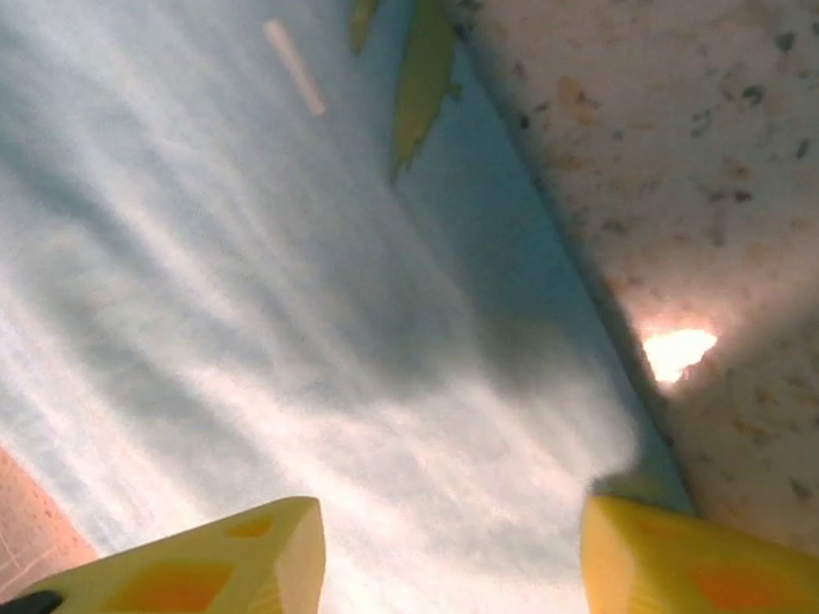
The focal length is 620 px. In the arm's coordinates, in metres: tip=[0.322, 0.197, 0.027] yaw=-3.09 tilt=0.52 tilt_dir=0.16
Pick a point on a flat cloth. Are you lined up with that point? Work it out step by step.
Flat cloth: at (252, 278)
Going straight down, the gripper lands at: (491, 469)
Error right in the picture ≈ -0.046 m
Error up in the picture ≈ 0.026 m
Picture right, in the arm's axes = (cos(yaw), sin(yaw)) = (cos(-3.09), sin(-3.09)) = (-0.999, -0.052)
Picture up, in the arm's axes = (-sin(yaw), cos(yaw)) = (0.052, -0.999)
Move = error right · picture right + error up · picture up = -0.046 · (-0.999, -0.052) + 0.026 · (0.052, -0.999) = (0.047, -0.024) m
New position = tip + move = (0.322, 0.197) + (0.047, -0.024) = (0.369, 0.173) m
Length of the move = √(0.047² + (-0.024)²) = 0.053 m
Lined up (within 0.02 m)? 0.053 ≥ 0.02, so no
